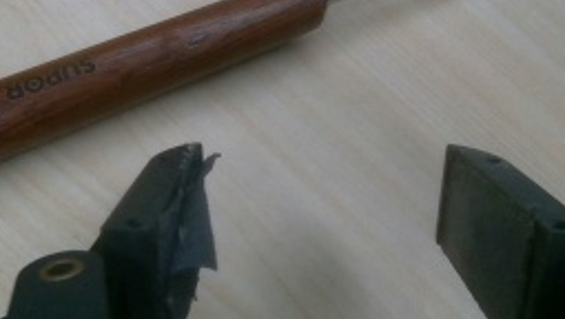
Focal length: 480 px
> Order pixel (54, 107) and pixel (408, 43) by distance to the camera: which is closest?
pixel (54, 107)
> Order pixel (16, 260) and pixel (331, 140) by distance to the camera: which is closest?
pixel (16, 260)
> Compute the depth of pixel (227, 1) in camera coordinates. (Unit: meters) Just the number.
0.139
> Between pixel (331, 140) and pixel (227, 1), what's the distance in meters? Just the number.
0.053
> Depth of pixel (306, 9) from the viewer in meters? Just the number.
0.143
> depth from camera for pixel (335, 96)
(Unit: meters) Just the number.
0.158
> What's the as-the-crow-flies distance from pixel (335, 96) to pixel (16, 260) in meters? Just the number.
0.104
